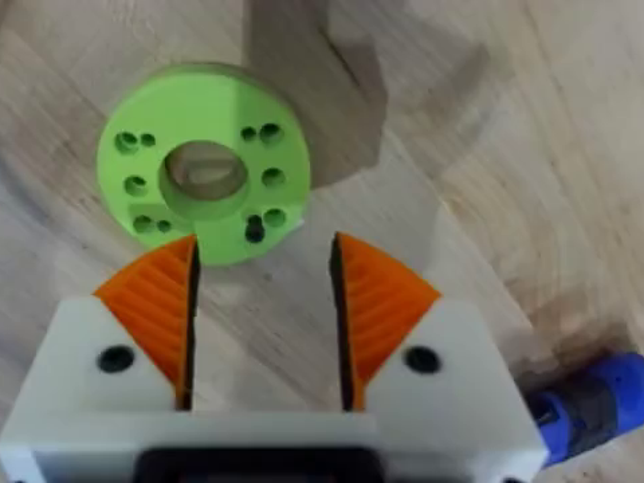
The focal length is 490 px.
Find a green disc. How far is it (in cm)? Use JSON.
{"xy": [199, 106], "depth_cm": 18.7}
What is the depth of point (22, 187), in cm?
22.6
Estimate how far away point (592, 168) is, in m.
0.23
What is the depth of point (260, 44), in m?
0.20
